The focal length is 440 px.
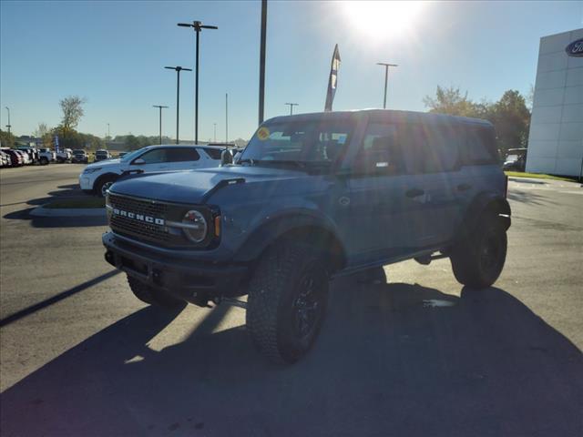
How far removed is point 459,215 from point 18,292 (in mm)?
5162

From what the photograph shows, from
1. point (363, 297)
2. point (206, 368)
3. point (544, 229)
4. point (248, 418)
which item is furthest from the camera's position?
point (544, 229)

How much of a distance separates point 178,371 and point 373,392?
4.86 feet

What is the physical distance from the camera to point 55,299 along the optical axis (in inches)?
193

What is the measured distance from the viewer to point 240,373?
134 inches

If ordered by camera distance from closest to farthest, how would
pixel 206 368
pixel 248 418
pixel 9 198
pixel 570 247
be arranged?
pixel 248 418 < pixel 206 368 < pixel 570 247 < pixel 9 198

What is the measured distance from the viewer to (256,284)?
3.26 metres

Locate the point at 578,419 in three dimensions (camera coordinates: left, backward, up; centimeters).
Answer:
(-183, -280, -128)

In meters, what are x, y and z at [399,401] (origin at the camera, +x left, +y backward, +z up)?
(-0.74, -3.02, -1.25)

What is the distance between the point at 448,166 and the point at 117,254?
358 cm

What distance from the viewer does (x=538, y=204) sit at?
1480cm

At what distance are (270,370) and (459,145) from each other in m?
3.42

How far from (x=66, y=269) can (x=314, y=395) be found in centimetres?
441

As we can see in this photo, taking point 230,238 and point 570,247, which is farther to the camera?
point 570,247

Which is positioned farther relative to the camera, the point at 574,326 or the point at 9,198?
the point at 9,198

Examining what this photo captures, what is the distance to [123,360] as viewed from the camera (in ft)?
11.8

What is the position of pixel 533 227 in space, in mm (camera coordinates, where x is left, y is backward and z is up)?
(-5619, -10250, -201)

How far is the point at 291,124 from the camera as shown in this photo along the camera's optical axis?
183 inches

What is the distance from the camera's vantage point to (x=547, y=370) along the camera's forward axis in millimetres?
3453

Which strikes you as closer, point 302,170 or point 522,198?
point 302,170

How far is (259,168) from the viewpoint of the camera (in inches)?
169

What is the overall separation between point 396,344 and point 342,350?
510mm

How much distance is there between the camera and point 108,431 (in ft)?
8.83
